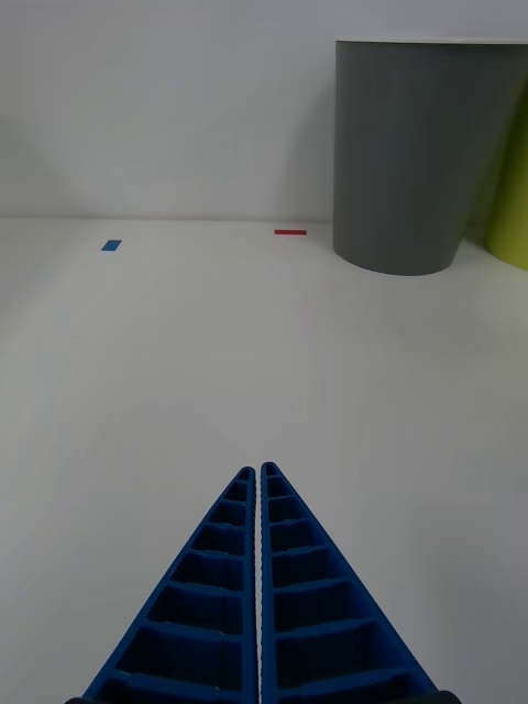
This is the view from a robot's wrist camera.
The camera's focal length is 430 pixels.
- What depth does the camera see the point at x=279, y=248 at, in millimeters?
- The depth is 573 millimeters.
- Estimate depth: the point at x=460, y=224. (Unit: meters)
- Roughly 0.493 meters.
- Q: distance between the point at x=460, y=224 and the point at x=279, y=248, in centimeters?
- About 21.9 centimeters, straight-line.
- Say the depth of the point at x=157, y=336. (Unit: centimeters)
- 39.7 centimeters.
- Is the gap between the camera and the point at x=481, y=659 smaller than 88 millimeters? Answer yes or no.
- No
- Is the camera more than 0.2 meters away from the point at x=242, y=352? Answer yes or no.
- Yes
